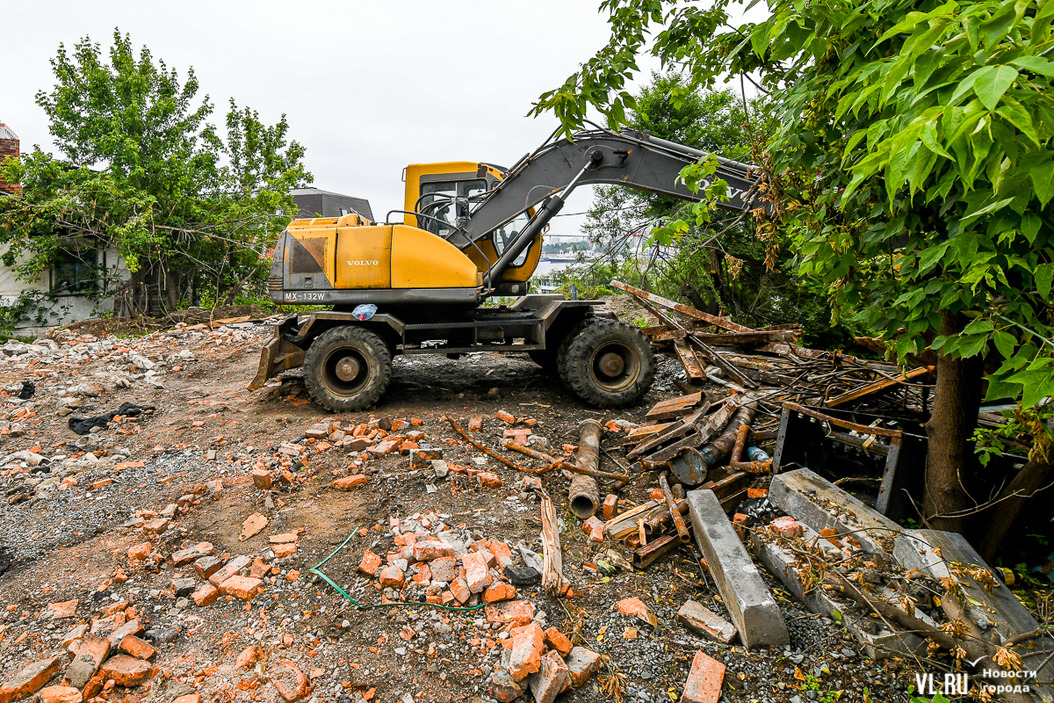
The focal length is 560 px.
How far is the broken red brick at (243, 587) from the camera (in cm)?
327.9
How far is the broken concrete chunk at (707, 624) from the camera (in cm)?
309.4
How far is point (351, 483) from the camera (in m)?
4.64
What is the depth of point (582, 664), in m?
2.76
